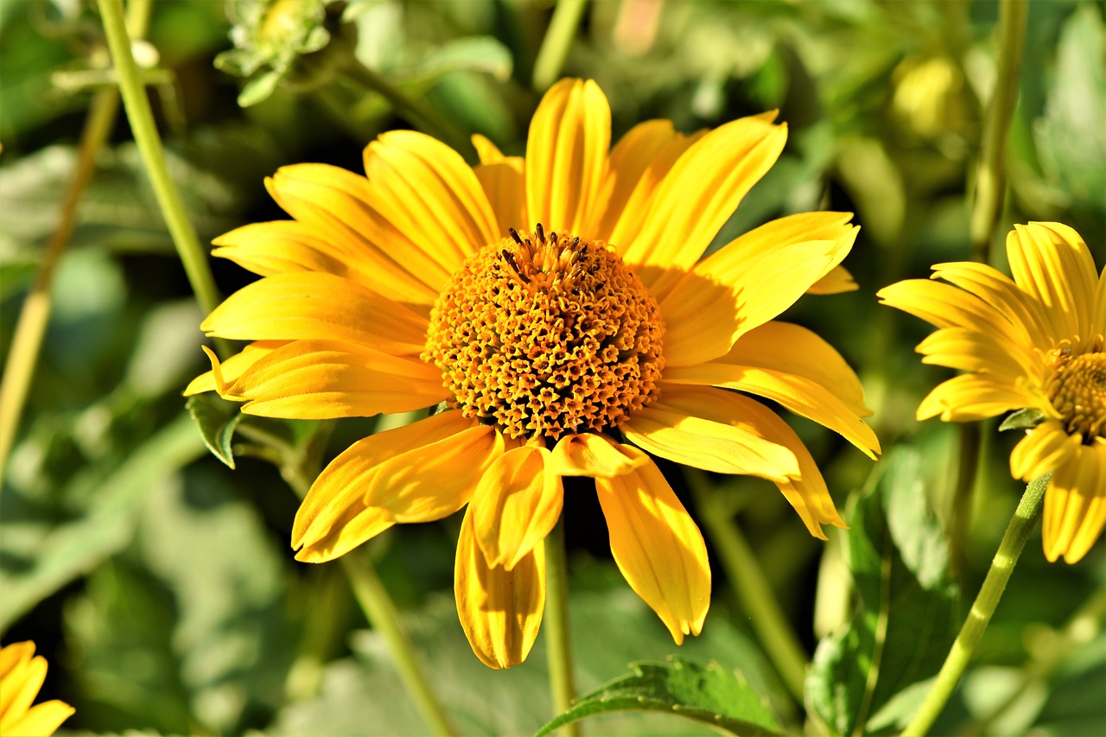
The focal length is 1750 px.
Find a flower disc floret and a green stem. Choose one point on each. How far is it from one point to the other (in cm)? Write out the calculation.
Flower disc floret: pixel (546, 338), depth ≈ 18.6 cm
Green stem: pixel (557, 627), depth ≈ 18.3 cm
Gap in the image plane ≈ 3.0 cm
Depth gap = 18.6 − 18.3 = 0.3 cm
Total distance = √(gap in the image plane² + depth gap²) = √(3.0² + 0.3²) = 3.0 cm
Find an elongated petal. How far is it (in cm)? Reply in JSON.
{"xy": [333, 383], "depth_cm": 17.8}
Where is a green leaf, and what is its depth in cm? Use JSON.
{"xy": [886, 603], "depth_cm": 19.3}
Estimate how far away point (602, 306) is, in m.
0.186
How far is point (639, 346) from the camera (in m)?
0.187
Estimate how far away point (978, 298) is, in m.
0.174
